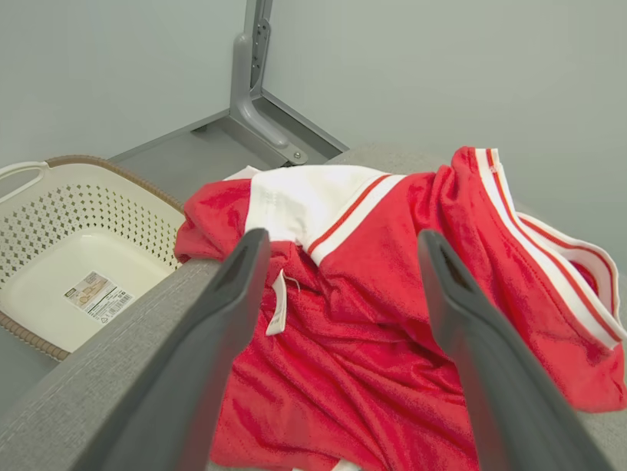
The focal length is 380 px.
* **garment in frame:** Yep.
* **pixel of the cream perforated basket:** (55,240)
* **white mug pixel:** Not in the image.
